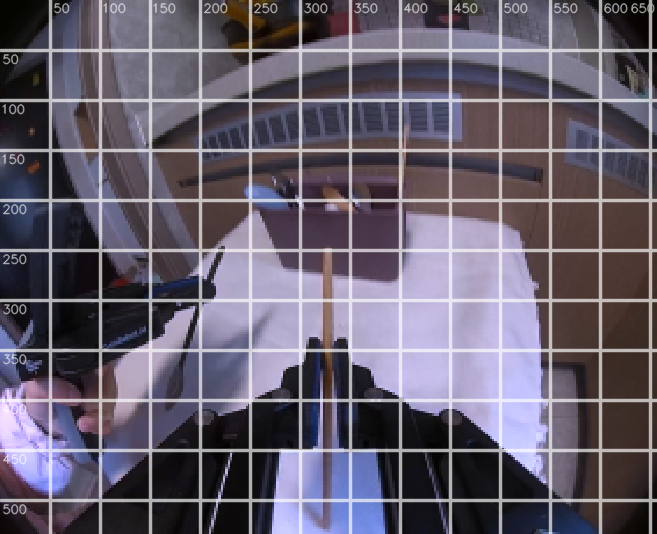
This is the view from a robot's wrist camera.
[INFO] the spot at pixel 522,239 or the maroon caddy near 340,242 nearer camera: The maroon caddy near 340,242
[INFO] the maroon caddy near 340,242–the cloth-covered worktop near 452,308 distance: 15 centimeters
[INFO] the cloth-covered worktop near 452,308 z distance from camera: 26 centimeters
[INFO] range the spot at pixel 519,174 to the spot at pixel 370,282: 32 centimeters
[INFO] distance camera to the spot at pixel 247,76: 33 centimeters
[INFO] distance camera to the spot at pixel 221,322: 32 centimeters
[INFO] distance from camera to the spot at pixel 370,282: 32 centimeters
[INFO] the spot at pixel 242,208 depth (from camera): 59 centimeters
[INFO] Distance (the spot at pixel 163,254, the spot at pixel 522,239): 94 centimeters
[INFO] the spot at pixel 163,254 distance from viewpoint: 68 centimeters
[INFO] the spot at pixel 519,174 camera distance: 30 centimeters
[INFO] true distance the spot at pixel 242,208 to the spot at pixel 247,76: 33 centimeters
